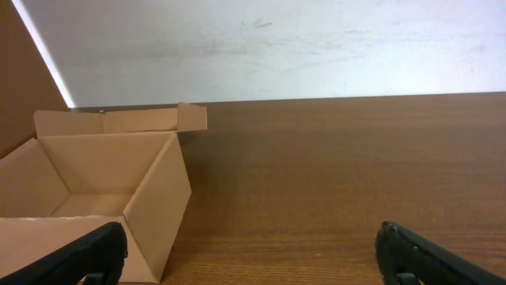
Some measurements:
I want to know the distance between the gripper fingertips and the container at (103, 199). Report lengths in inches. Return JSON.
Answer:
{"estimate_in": 14}
